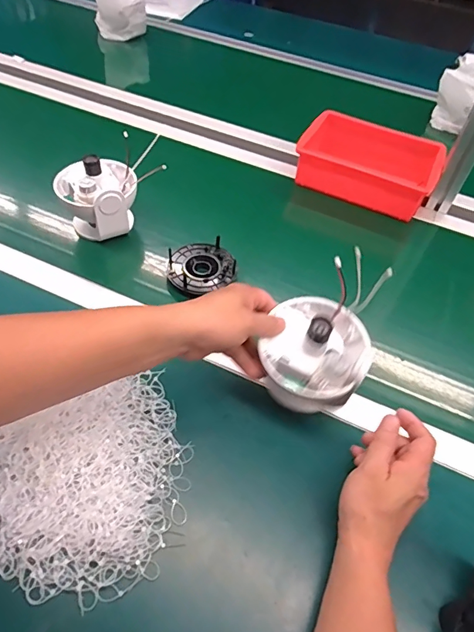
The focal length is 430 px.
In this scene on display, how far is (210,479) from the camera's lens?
0.456 meters

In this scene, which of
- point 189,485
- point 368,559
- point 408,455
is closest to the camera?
point 368,559

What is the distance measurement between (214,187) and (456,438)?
58.2 cm

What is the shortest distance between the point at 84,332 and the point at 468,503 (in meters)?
0.425

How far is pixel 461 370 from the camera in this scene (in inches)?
22.96

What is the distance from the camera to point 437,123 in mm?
964

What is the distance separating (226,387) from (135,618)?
0.249m

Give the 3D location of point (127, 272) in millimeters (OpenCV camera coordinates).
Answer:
(-177, -70, 698)

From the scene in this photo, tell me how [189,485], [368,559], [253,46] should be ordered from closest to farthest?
[368,559] → [189,485] → [253,46]

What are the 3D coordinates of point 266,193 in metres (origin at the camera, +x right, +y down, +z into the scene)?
(0.055, -0.233, 0.821)

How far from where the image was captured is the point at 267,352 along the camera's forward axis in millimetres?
459

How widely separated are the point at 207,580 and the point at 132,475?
0.119m

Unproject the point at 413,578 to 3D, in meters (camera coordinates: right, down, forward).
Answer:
(0.176, 0.262, 0.429)

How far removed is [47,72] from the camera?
3.374 feet

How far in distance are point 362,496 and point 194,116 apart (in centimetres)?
83.9

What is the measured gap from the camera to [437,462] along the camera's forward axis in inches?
19.16

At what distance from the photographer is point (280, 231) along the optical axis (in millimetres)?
840

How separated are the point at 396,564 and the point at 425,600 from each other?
40 mm

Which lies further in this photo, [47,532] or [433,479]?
[433,479]

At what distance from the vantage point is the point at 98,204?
597mm

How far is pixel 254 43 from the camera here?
1214 mm

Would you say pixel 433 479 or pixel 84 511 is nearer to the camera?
pixel 84 511
